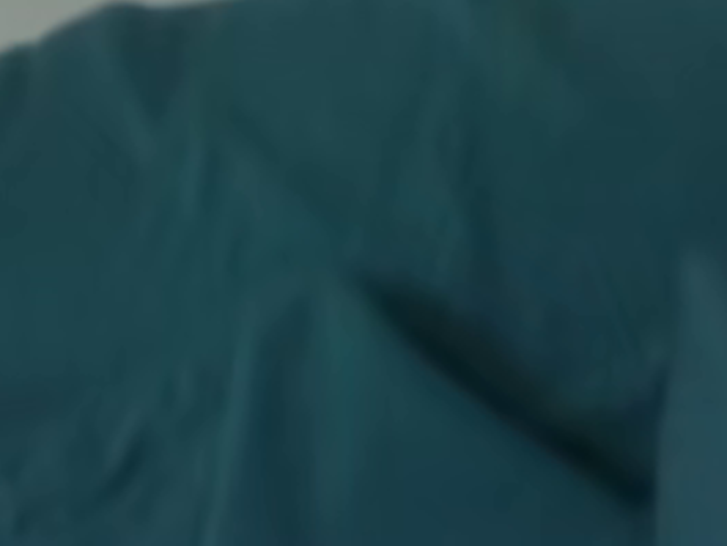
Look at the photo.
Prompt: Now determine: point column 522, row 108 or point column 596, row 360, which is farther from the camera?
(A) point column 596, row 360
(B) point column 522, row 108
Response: B

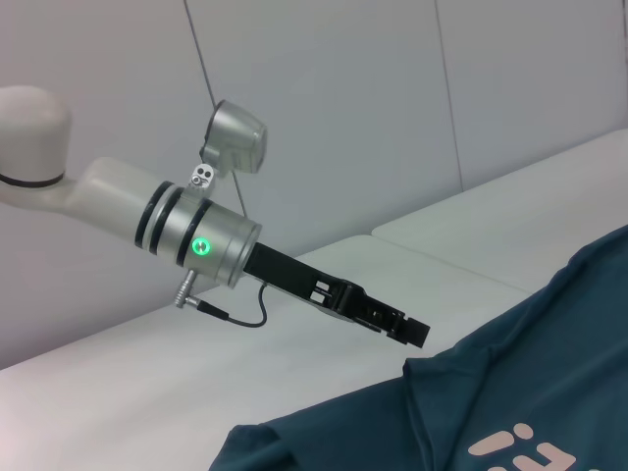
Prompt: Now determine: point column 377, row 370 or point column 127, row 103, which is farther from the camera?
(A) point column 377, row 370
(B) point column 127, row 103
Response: B

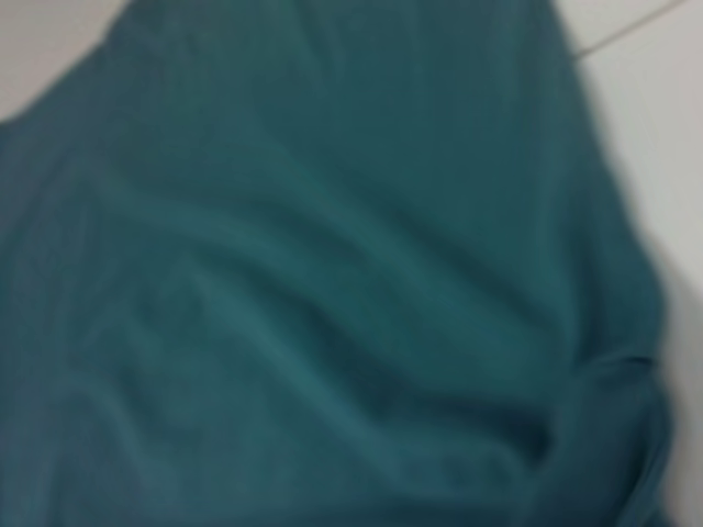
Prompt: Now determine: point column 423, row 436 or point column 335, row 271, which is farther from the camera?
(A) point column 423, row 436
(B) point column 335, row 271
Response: B

